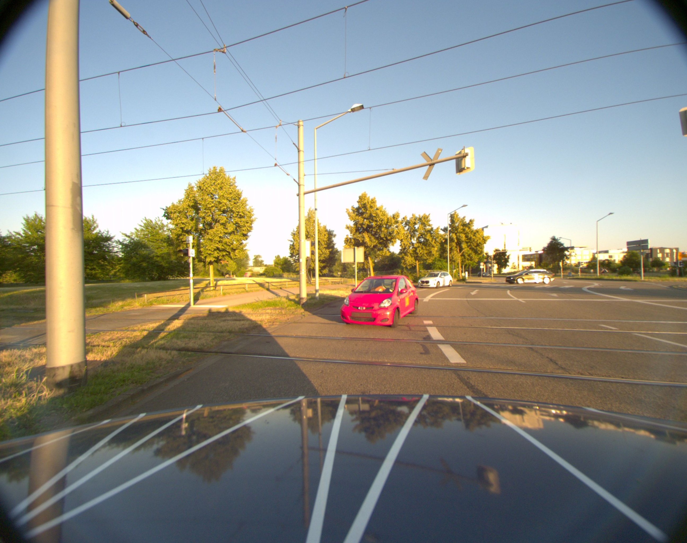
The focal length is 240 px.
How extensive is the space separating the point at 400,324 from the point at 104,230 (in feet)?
147

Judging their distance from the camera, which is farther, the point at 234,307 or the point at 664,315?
the point at 234,307

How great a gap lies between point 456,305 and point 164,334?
37.8ft

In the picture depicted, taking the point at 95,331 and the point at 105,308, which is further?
the point at 105,308

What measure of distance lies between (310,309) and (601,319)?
10162 millimetres

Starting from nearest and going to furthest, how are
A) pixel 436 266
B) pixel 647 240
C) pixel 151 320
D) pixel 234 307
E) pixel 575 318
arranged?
pixel 575 318 < pixel 151 320 < pixel 234 307 < pixel 647 240 < pixel 436 266

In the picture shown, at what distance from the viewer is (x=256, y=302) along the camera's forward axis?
45.8 feet

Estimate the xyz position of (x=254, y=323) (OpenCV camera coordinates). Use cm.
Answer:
(-310, 169, 825)

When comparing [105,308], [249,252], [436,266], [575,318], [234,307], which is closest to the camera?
[575,318]

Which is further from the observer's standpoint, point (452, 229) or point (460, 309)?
point (452, 229)

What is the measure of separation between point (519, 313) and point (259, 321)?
942 cm

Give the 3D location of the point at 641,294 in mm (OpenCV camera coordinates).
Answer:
(16891, 1149, 13754)

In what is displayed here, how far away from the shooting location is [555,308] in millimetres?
9807

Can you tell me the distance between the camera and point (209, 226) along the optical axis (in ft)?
62.7

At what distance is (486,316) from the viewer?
863 cm

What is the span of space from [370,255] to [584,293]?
15.5m

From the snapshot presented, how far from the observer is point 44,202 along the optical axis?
2825 mm

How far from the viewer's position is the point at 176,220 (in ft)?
50.9

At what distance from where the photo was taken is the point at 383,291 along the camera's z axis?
8544 mm

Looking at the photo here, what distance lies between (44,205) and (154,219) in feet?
144

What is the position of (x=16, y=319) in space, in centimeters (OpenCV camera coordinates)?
(-1365, 190, 1004)

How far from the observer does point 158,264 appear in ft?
118

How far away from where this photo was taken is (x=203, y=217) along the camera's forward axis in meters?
17.0
